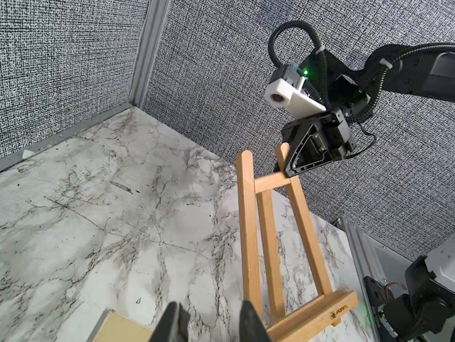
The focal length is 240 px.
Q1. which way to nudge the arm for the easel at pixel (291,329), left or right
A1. right

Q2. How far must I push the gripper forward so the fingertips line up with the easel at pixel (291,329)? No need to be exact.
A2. roughly 12 cm

